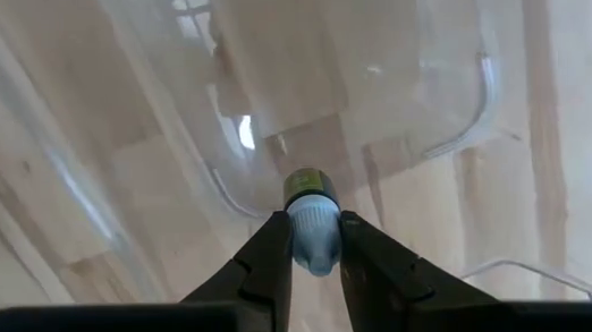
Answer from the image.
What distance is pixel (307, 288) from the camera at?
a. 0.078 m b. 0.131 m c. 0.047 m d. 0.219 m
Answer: d.
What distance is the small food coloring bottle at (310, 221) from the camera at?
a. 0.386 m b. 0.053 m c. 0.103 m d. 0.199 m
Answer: c.
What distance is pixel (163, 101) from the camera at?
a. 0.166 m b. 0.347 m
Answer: a.
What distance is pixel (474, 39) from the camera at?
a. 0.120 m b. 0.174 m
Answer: b.
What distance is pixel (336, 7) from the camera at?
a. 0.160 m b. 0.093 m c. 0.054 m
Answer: a.
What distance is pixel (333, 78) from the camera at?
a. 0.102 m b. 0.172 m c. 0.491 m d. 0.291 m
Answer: b.
